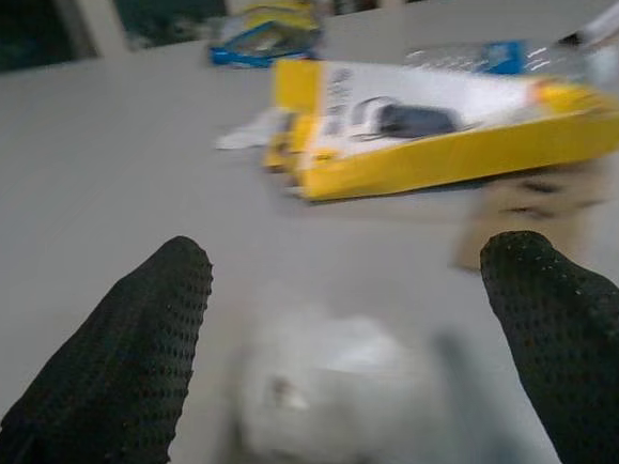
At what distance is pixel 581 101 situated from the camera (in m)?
0.272

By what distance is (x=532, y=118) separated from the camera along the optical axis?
0.857 ft

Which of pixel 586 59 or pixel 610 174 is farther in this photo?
pixel 586 59

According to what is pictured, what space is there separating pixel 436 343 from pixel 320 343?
0.047m

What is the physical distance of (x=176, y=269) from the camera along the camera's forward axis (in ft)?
0.271

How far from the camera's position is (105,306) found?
0.070 metres

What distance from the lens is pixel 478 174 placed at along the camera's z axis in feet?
0.794

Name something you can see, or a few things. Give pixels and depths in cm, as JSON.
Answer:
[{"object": "crumpled white wad", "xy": [331, 399], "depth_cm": 15.5}]

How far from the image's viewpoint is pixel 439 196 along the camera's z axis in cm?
25.3

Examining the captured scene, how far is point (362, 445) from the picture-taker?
14.1cm

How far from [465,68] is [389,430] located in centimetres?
27.0

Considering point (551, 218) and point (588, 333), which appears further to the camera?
point (551, 218)

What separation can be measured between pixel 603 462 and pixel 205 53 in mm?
584

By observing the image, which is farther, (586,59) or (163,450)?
(586,59)

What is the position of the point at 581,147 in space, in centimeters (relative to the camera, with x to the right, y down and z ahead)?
(14.4, -4.5, 22.4)

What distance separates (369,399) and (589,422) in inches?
3.82

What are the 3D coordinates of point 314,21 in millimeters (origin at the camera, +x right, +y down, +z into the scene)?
(6, -248, 501)

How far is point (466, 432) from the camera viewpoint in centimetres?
14.2
